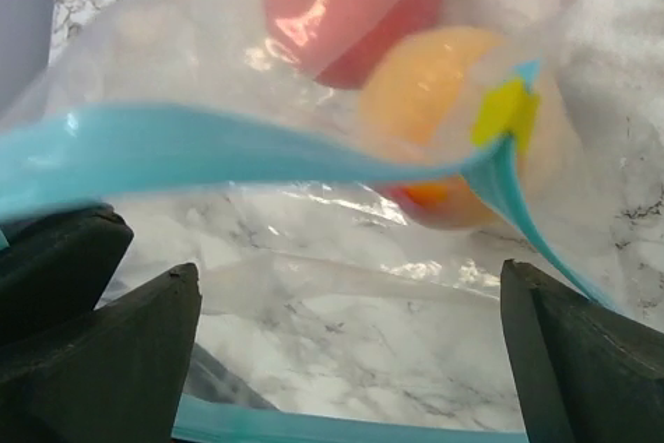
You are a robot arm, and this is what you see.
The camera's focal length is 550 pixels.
**Question:** I need the approach-axis distance from the fingertips to the big yellow fruit.
A) 53 mm B) 78 mm
**Answer:** B)

**Question:** To get my fingers lined up with the big yellow fruit, which way and how far do I move sideways?
A) 20 mm left B) 20 mm right
**Answer:** B)

